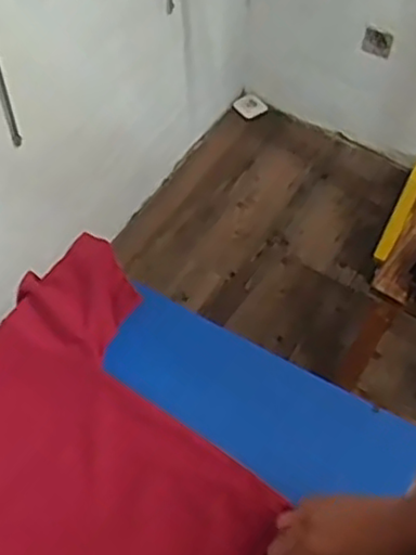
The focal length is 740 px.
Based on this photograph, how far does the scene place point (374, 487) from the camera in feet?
2.63

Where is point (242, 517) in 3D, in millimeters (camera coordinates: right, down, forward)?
(33, 227, 701)

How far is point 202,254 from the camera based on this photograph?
6.096 feet

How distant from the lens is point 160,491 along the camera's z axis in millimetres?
727

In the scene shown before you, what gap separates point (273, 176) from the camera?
204.3 cm

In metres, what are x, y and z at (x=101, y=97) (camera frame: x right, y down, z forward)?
(-0.225, -0.382, 1.561)

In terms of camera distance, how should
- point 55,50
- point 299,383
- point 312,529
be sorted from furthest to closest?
point 55,50, point 299,383, point 312,529

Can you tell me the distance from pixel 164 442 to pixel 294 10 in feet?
4.68

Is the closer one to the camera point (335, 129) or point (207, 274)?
point (207, 274)

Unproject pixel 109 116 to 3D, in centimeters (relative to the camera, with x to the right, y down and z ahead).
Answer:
(-21.3, -35.0, 160.6)

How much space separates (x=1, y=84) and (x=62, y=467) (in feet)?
2.54

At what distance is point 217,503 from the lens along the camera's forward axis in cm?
71.5

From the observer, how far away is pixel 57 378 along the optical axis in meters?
0.82

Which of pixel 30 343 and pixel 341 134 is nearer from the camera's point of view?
pixel 30 343

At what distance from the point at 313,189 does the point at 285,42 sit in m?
0.40

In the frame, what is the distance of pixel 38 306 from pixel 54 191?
0.68 m

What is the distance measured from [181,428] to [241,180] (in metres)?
1.33

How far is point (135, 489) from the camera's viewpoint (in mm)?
732

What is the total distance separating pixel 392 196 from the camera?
2.01m

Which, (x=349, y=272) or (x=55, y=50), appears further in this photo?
(x=349, y=272)

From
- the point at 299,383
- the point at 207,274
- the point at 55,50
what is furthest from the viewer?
the point at 207,274

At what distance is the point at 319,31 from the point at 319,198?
0.44m

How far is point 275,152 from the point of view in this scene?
2077 millimetres
